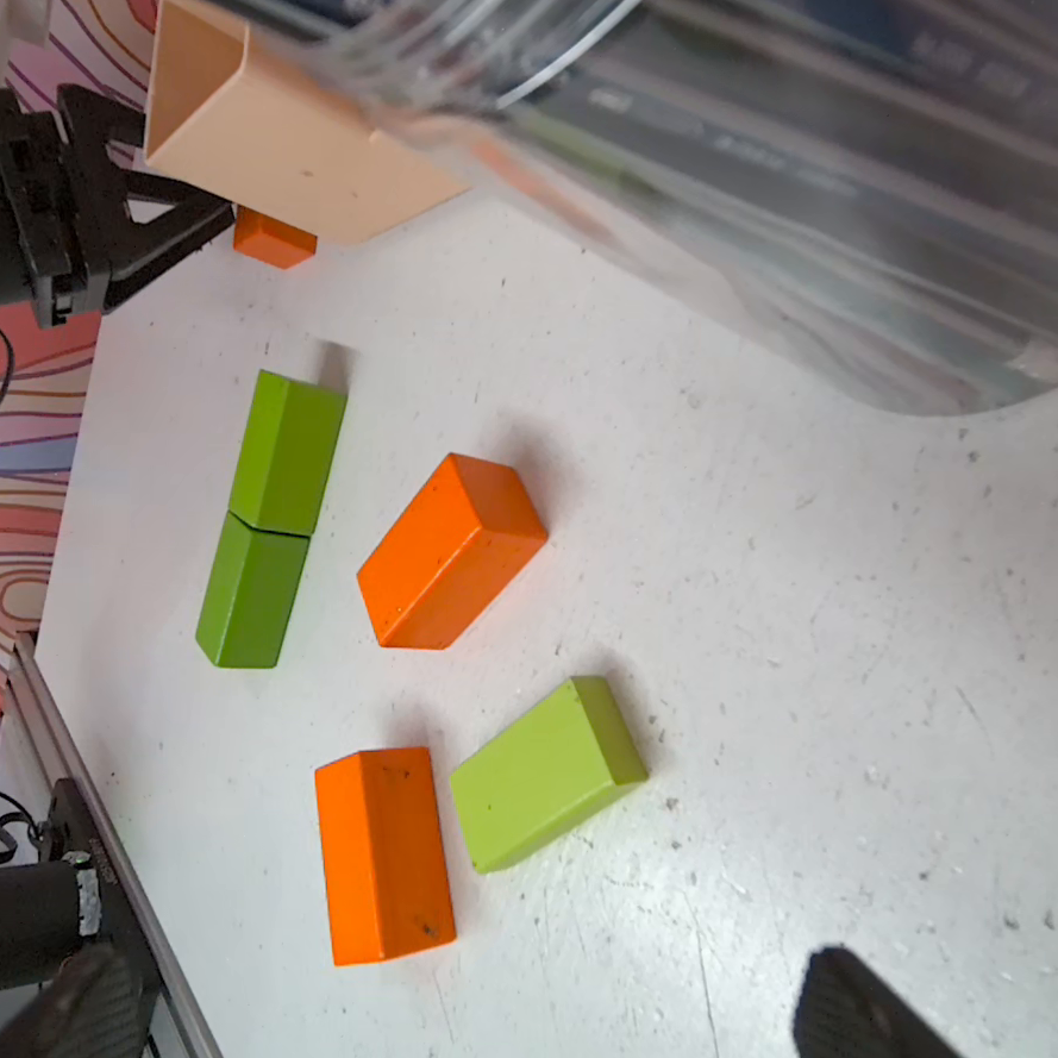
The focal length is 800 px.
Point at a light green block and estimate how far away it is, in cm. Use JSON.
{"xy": [562, 763], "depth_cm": 21.9}
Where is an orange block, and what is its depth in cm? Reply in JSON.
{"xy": [467, 534], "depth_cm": 23.8}
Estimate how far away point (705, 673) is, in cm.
20.7
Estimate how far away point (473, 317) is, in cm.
29.4
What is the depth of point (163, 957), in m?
0.419
